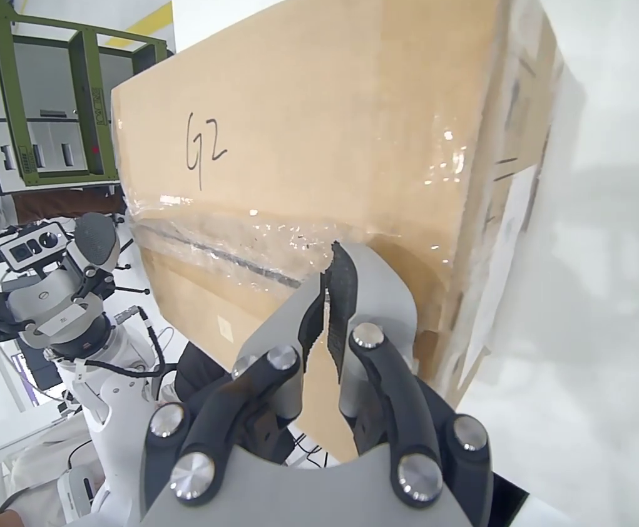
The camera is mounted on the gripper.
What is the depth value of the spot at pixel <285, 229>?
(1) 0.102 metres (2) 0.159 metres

2

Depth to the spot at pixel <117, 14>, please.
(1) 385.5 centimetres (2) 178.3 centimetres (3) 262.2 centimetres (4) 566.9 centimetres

2

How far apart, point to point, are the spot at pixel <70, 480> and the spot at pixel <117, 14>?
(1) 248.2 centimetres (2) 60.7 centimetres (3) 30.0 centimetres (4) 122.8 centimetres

1

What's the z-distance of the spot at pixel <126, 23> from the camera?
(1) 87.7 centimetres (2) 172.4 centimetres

2

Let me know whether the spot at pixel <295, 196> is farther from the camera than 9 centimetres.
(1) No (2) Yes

2

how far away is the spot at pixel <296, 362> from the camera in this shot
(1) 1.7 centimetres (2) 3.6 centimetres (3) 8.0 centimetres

3

